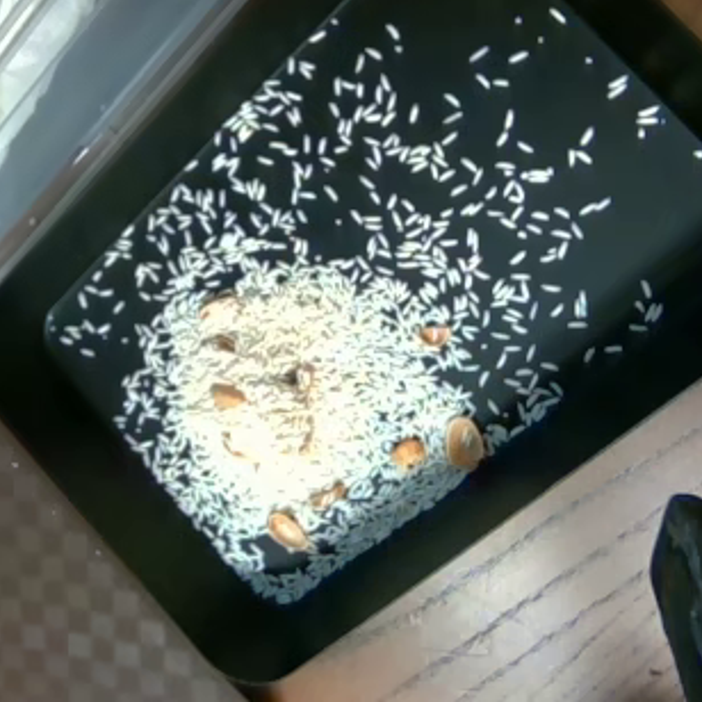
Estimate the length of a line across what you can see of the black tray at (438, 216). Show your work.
Real size ≈ 29.2 cm
Endpoints: (90, 518), (668, 17)
Size in pixels = √((668 - 90)² + (518 - 17)²) = 765 px
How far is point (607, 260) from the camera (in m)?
0.26
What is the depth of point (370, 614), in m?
0.28
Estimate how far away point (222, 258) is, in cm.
30.1
